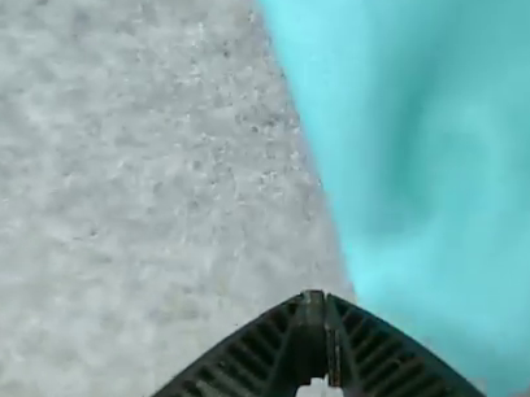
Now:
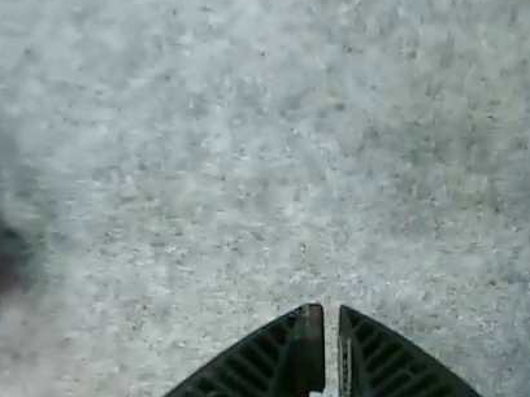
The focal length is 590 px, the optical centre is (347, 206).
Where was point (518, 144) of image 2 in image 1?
out of view
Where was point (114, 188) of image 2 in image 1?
out of view
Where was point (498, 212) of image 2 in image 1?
[226, 57]
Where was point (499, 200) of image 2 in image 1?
[223, 45]
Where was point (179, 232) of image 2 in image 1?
out of view
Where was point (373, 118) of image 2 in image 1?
[75, 1]
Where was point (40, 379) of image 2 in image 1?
out of view
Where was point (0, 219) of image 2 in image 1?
out of view
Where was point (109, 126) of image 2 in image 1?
out of view
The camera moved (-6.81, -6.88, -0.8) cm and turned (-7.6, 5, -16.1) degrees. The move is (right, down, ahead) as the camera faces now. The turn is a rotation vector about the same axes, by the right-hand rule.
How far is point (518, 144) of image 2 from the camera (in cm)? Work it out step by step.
Match in image 1: out of view, so can't triangulate
Depth ≈ 14.6 cm
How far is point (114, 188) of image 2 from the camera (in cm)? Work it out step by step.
Match in image 1: out of view, so can't triangulate
Depth ≈ 15.1 cm
